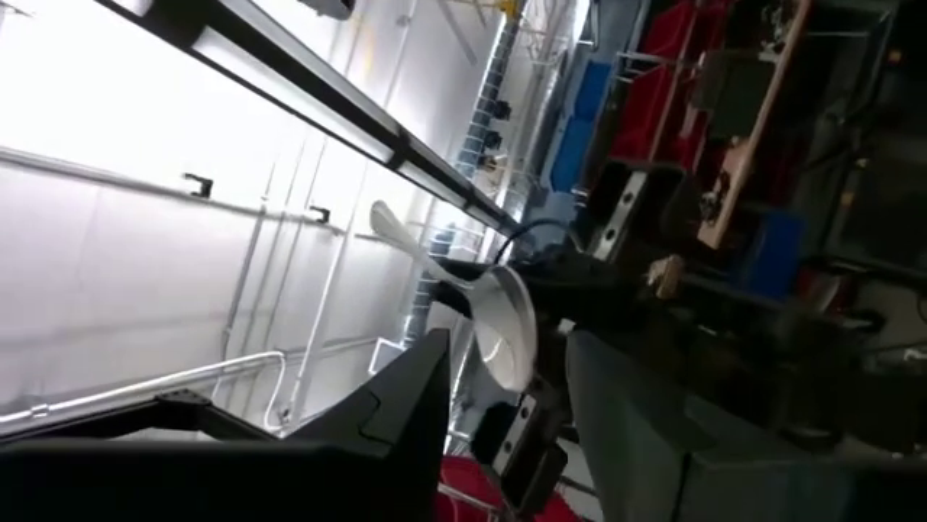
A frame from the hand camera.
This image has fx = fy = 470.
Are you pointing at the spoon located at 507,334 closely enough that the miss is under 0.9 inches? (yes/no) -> no
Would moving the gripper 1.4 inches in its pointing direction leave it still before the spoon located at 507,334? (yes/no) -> yes
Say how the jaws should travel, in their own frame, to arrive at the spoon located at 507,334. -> 0.3 inches to the right / 1.6 inches down / 3.1 inches forward
